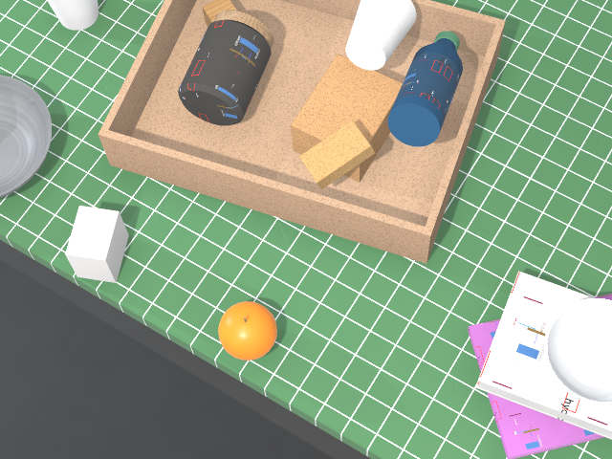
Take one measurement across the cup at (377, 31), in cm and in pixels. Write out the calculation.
True span ≈ 6.0 cm
Endpoints: (354, 24), (402, 39)
Span in pixels = √((402 - 354)² + (39 - 24)²) = 50 px
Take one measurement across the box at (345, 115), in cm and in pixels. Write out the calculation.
True span ≈ 10.6 cm
Endpoints: (309, 98), (387, 136)
Span in pixels = √((387 - 309)² + (136 - 98)²) = 87 px
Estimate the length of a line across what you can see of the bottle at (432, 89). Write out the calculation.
True span ≈ 5.8 cm
Endpoints: (404, 78), (452, 97)
Span in pixels = √((452 - 404)² + (97 - 78)²) = 52 px
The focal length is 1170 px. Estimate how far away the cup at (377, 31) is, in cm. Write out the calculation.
Depth = focal length × true span / span in pixels = 1170 × 6.0 / 50 = 140.4 cm
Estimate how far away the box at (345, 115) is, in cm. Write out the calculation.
Depth = focal length × true span / span in pixels = 1170 × 10.6 / 87 = 142.6 cm
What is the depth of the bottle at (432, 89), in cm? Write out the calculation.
Depth = focal length × true span / span in pixels = 1170 × 5.8 / 52 = 130.5 cm
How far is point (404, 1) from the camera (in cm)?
138.1
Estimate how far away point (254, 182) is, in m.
1.317
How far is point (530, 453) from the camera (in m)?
1.249
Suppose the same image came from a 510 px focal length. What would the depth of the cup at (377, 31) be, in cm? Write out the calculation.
Depth = focal length × true span / span in pixels = 510 × 6.0 / 50 = 61.2 cm
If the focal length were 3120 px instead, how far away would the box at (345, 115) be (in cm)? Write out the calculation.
Depth = focal length × true span / span in pixels = 3120 × 10.6 / 87 = 380.1 cm
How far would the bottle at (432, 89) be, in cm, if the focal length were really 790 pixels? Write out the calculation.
Depth = focal length × true span / span in pixels = 790 × 5.8 / 52 = 88.1 cm
